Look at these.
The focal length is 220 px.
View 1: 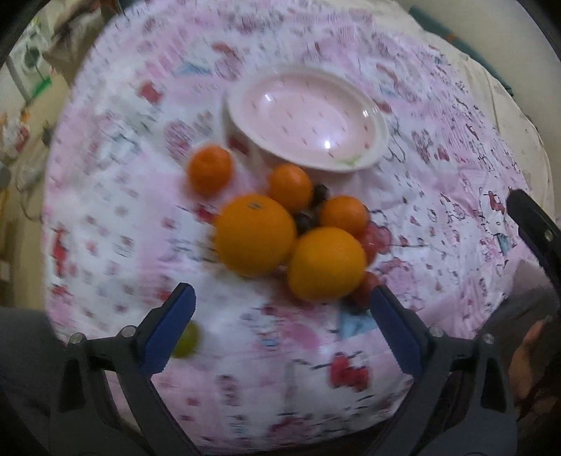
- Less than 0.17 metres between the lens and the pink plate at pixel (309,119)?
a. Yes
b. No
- b. No
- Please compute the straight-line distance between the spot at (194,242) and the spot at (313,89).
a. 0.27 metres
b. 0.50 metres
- a. 0.27 metres
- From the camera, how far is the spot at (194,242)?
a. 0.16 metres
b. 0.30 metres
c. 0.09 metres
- a. 0.16 metres
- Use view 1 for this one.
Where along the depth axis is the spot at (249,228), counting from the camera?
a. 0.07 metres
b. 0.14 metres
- b. 0.14 metres
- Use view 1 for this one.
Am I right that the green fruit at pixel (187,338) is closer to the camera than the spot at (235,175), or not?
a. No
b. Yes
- b. Yes
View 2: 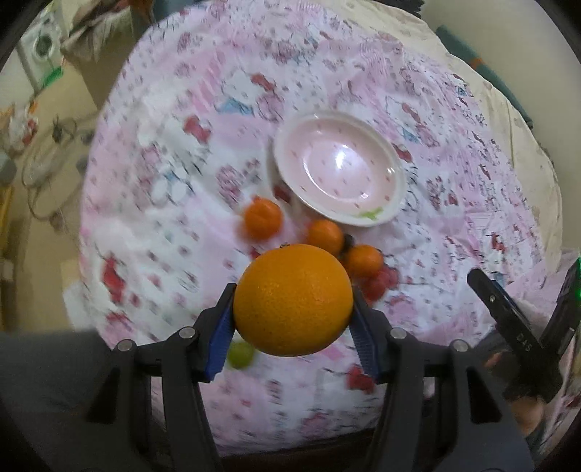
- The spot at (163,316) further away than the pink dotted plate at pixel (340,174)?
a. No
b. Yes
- a. No
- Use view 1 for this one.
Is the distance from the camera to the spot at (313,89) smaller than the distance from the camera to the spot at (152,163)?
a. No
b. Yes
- a. No
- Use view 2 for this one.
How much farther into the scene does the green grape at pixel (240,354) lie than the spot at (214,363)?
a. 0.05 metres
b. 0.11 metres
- b. 0.11 metres
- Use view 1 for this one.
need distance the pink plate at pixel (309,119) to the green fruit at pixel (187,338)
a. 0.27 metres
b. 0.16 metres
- a. 0.27 metres
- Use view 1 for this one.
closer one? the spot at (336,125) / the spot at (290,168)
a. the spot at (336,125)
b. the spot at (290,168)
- b. the spot at (290,168)
